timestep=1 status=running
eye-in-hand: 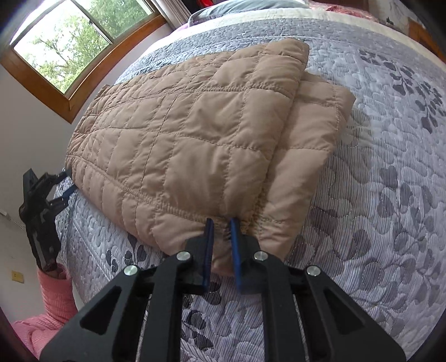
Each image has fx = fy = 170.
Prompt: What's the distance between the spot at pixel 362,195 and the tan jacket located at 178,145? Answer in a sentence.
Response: The distance of the spot at pixel 362,195 from the tan jacket located at 178,145 is about 16.7 cm.

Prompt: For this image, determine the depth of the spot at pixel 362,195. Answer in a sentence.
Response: Seen from the camera, the spot at pixel 362,195 lies at a depth of 11.1 cm.

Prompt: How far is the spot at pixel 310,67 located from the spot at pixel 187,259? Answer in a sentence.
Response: The distance from the spot at pixel 310,67 to the spot at pixel 187,259 is 26.2 cm.

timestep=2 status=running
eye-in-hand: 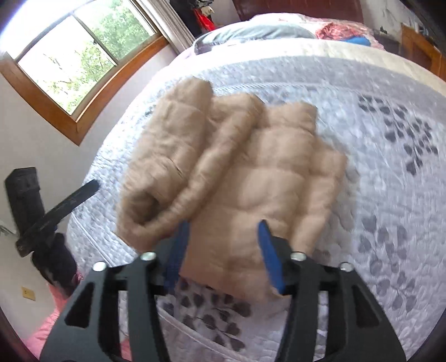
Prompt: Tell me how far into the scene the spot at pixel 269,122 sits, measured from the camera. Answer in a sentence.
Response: The image puts the spot at pixel 269,122 at a depth of 22.5 cm.

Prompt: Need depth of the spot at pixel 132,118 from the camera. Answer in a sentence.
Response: In this image, the depth of the spot at pixel 132,118 is roughly 54.7 cm.

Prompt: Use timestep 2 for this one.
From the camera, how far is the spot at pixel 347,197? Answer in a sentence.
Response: Measured from the camera, the spot at pixel 347,197 is 18.1 cm away.

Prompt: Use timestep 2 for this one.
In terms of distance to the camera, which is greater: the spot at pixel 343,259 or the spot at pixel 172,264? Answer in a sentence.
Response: Between the spot at pixel 172,264 and the spot at pixel 343,259, the one that lies farther from the camera is the spot at pixel 343,259.

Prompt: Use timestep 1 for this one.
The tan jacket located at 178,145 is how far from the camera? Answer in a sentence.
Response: The camera is separated from the tan jacket located at 178,145 by 14.5 cm.

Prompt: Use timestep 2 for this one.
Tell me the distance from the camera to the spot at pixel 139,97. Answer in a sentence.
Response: The z-distance from the camera to the spot at pixel 139,97 is 64.1 cm.

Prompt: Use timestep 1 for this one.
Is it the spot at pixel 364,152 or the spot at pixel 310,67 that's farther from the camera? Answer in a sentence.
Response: Out of the spot at pixel 364,152 and the spot at pixel 310,67, the one further from the camera is the spot at pixel 310,67.

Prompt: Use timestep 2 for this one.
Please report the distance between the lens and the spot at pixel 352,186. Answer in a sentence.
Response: The spot at pixel 352,186 lies at roughly 18.2 cm from the camera.

